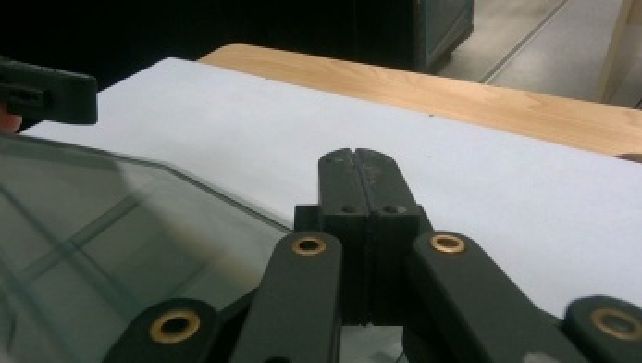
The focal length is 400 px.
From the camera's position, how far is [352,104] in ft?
1.24

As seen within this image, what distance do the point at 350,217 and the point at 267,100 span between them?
348 mm

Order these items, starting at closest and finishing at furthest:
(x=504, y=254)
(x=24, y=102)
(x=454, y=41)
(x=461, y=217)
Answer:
1. (x=24, y=102)
2. (x=504, y=254)
3. (x=461, y=217)
4. (x=454, y=41)

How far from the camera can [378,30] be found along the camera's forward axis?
1400 millimetres

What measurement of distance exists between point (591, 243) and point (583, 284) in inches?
1.15

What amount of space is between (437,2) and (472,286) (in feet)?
5.66

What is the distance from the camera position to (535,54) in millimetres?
1821

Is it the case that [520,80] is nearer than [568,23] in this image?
Yes

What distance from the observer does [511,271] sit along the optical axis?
0.21 metres

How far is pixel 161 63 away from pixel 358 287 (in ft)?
1.79

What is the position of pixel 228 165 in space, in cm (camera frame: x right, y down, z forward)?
(-7.7, -1.3, 33.5)

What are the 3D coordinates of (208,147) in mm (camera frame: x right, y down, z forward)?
(-102, -31, 365)

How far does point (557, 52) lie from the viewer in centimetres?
179.3

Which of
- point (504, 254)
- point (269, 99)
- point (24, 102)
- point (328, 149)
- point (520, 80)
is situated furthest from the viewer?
point (520, 80)

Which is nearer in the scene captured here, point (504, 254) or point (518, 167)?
point (504, 254)

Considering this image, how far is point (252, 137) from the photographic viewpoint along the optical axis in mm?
363

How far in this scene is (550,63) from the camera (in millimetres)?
1732

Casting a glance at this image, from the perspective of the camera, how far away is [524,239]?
0.23 meters

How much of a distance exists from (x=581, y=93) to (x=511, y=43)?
1.776ft

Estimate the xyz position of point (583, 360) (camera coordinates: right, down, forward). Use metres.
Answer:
(0.031, 0.021, 0.046)

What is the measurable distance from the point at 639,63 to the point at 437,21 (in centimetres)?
79.8

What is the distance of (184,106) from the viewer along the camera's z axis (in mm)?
437

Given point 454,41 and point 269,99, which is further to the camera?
point 454,41
